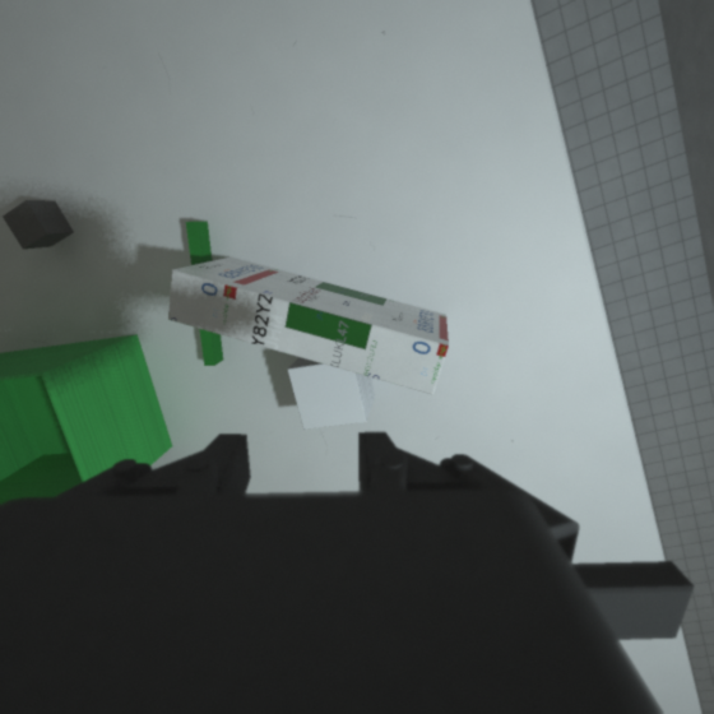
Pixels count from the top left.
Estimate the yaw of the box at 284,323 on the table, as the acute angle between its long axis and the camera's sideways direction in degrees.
13 degrees.

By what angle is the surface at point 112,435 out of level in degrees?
90 degrees.

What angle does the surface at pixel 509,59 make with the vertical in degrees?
90 degrees.

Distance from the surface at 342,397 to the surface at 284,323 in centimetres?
7 centimetres.

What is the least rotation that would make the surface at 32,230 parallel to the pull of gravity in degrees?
90 degrees.

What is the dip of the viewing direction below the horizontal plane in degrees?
69 degrees.

